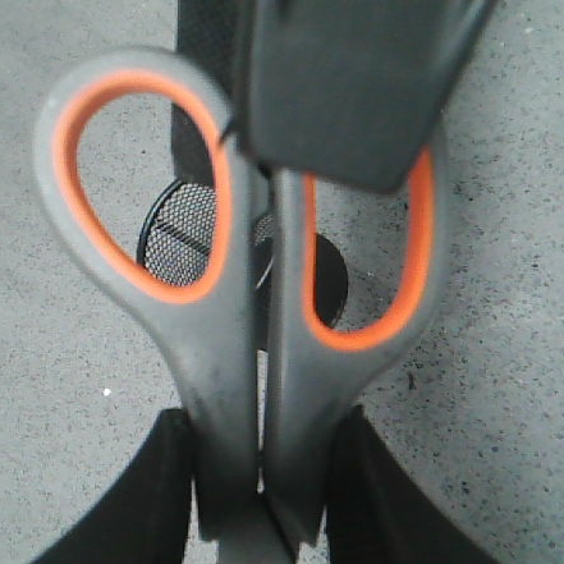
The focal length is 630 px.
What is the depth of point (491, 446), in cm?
31.6
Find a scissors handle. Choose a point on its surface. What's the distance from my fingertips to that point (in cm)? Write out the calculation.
Where the fingertips would meet: pixel (263, 460), depth ≈ 11.6 cm
Scissors handle: pixel (320, 367), depth ≈ 10.7 cm
Forward = object depth − fingertip depth = 10.7 − 11.6 = -0.9 cm
Right of the fingertips ≈ 1.0 cm
Down from the fingertips ≈ -1.8 cm
Total distance = √(forward² + right² + down²) = √((-0.9)² + 1.0² + (-1.8)²) = 2.2 cm
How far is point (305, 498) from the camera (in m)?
0.110
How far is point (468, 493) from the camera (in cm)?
31.5
